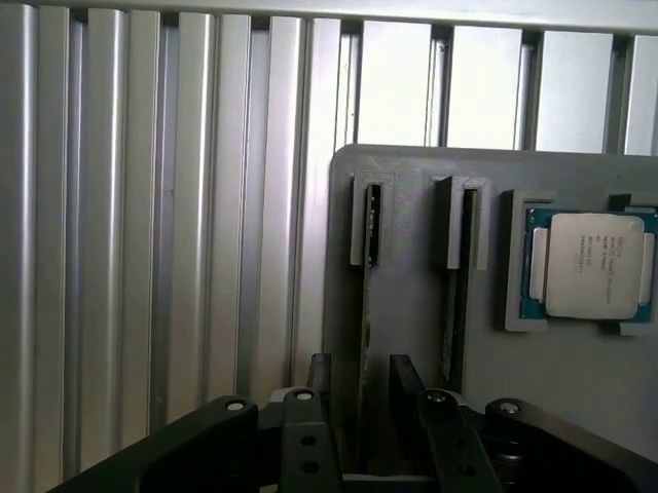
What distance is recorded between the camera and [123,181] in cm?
18.1

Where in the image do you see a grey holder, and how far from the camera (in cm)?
[411,307], 17.6 cm

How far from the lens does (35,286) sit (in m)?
0.184

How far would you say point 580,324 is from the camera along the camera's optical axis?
17.5 centimetres

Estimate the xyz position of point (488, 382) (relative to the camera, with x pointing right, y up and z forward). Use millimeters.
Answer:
(71, -58, 177)

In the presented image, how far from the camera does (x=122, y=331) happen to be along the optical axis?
0.184 meters

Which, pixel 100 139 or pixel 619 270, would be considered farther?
pixel 100 139

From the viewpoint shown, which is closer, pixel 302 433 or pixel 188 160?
pixel 302 433

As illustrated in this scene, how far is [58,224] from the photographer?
0.182 metres

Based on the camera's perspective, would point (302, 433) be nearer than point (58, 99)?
Yes

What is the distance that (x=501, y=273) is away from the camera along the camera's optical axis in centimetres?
17.3

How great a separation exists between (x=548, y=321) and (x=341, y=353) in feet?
0.300

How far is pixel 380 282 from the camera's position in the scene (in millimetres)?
176

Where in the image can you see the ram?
[367, 288]

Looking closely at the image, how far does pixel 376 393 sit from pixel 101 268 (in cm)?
13.6

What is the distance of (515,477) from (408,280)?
91 mm

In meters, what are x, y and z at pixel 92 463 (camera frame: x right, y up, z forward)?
(-0.109, -0.098, 0.185)

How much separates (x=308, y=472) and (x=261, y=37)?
176 millimetres

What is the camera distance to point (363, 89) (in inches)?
7.00
